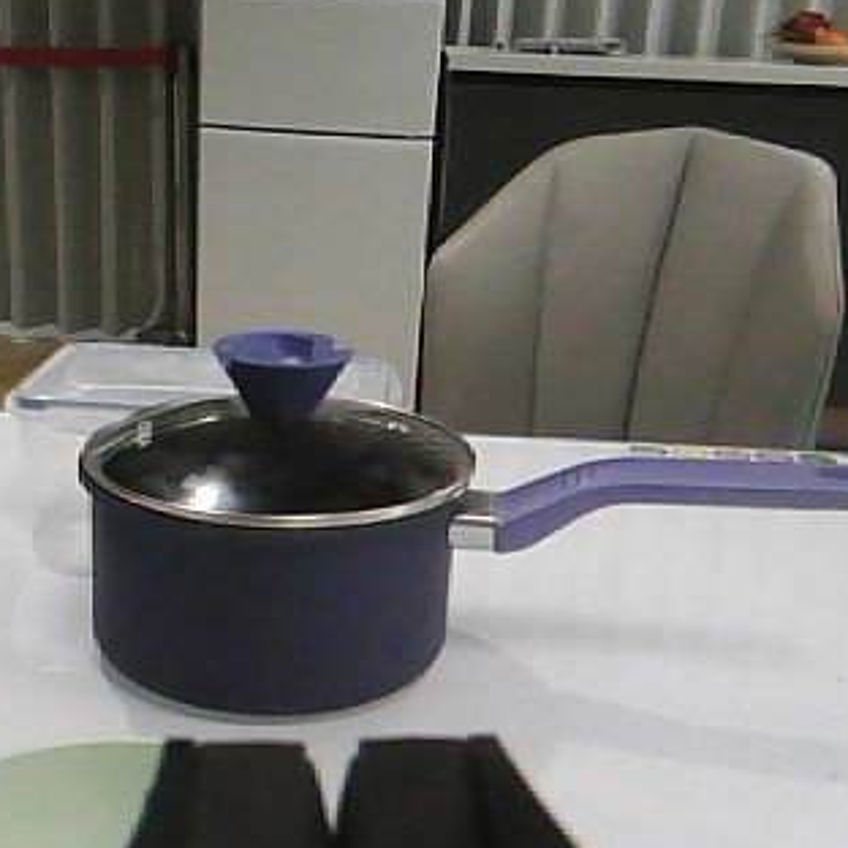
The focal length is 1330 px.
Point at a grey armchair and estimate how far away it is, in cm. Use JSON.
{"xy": [645, 292], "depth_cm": 160.5}
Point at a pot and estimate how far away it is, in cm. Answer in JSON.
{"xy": [281, 528], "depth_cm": 50.9}
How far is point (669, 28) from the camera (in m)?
3.840
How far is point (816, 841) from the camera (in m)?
0.486
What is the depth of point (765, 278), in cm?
146.6
